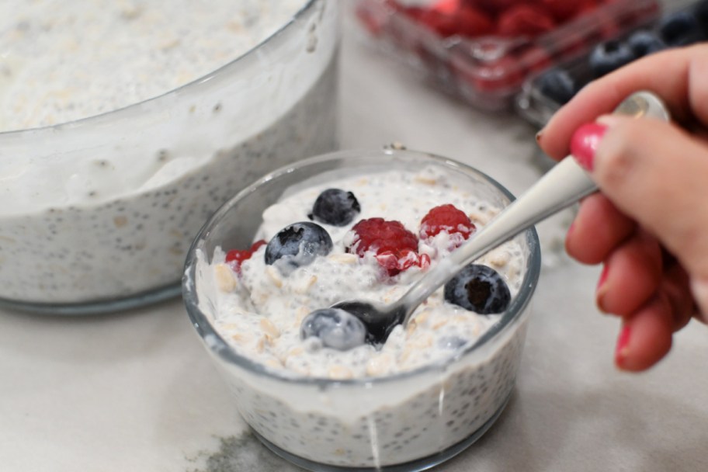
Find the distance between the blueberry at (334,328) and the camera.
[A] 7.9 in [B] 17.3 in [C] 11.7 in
C

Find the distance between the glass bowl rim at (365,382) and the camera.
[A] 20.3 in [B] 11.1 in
B

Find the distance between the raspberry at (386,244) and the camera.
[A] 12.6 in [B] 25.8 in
A

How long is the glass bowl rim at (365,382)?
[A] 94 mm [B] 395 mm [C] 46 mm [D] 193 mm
A

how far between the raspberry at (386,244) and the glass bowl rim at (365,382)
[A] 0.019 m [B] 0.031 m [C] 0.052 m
C

